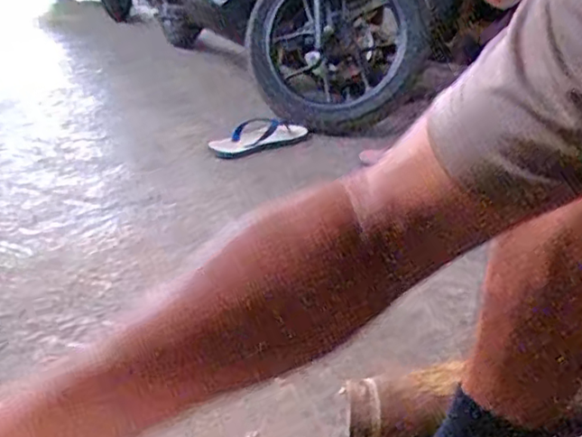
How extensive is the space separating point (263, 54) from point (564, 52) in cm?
135.9

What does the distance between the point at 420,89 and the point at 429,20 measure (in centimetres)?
19.1

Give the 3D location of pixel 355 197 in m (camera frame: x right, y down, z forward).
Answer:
(0.036, -0.012, 0.348)

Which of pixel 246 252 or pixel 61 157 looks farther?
pixel 61 157

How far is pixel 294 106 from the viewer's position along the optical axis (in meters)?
1.534

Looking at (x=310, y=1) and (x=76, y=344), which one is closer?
(x=76, y=344)

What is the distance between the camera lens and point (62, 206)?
4.097ft

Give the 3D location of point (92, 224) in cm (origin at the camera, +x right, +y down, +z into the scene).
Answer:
(-38.1, 1.1, 118.6)

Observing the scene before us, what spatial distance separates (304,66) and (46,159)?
66.2cm

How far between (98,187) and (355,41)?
0.754 m

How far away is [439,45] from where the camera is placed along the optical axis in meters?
1.796

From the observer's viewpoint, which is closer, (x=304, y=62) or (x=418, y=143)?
(x=418, y=143)

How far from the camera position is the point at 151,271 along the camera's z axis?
107.5cm

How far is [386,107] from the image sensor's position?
1.663 meters

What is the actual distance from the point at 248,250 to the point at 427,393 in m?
0.429

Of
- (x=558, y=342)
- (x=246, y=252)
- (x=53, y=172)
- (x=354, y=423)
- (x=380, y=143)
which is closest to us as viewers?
(x=246, y=252)

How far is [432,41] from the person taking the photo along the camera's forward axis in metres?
1.768

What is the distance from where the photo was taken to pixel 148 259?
43.27 inches

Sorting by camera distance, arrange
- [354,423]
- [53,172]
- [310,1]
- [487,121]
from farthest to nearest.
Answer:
[310,1], [53,172], [354,423], [487,121]

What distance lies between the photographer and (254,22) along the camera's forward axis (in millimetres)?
1519

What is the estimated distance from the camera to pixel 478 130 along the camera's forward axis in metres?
0.282

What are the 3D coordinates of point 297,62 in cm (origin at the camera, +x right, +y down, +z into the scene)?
(1.6, -39.1, 156.0)

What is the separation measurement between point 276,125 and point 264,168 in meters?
0.106
